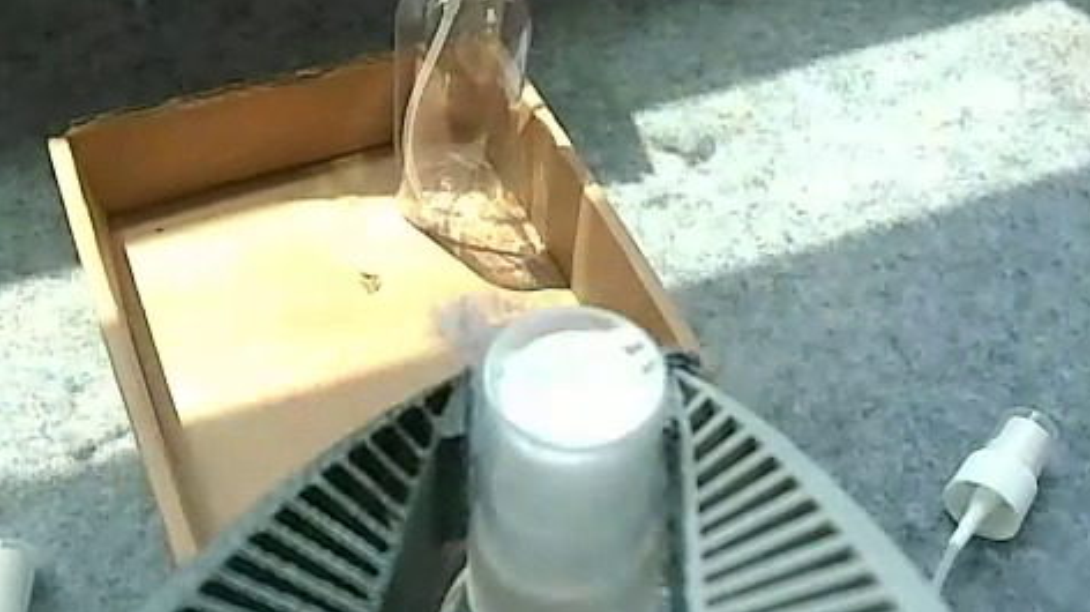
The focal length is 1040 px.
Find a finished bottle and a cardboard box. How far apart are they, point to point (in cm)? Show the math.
Finished bottle: at (463, 93), depth ≈ 32.1 cm
Cardboard box: at (273, 326), depth ≈ 33.4 cm
Gap in the image plane ≈ 9.5 cm
Depth gap = 33.4 − 32.1 = 1.3 cm
Total distance = √(gap in the image plane² + depth gap²) = √(9.5² + 1.3²) = 9.6 cm
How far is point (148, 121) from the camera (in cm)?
33.1
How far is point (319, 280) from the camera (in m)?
0.347
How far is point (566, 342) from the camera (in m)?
0.130
